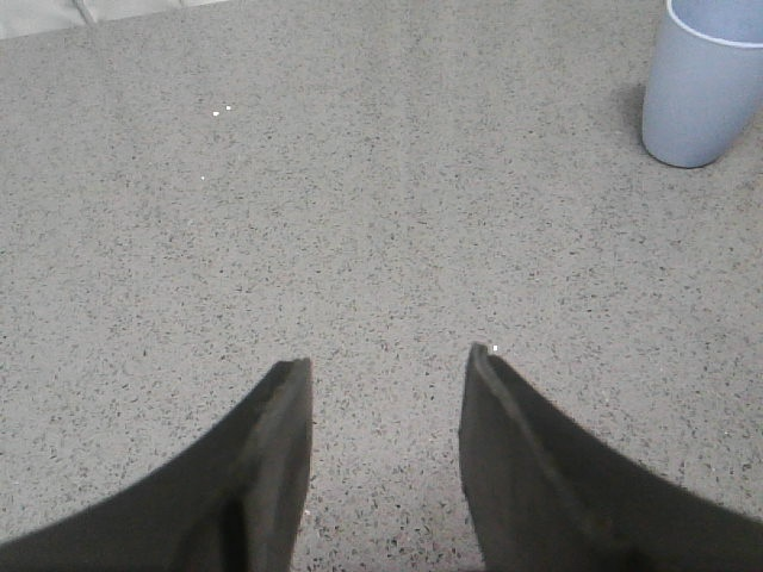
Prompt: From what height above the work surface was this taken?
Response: The camera is at 12.1in.

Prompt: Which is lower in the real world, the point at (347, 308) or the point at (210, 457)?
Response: It's the point at (347, 308).

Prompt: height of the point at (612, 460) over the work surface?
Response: Its height is 9.0in.

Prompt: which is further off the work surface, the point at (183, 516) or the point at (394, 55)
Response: The point at (183, 516) is higher.

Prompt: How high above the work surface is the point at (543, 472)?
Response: Its height is 9.0in.

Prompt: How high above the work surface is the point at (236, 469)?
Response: Its height is 9.1in.

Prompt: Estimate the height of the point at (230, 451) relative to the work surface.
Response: It's 9.0in up.

